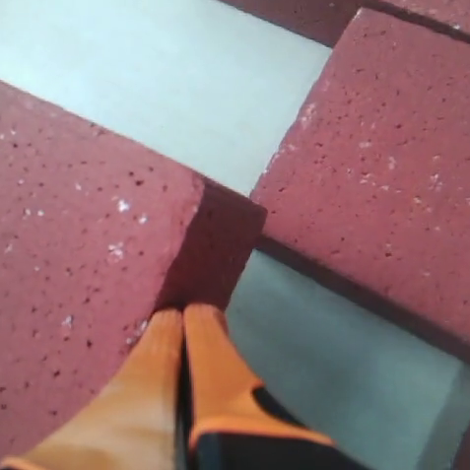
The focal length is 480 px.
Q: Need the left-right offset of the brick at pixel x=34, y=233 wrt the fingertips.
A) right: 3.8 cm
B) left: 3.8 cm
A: B
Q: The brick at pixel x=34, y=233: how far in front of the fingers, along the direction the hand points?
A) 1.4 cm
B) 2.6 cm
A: A
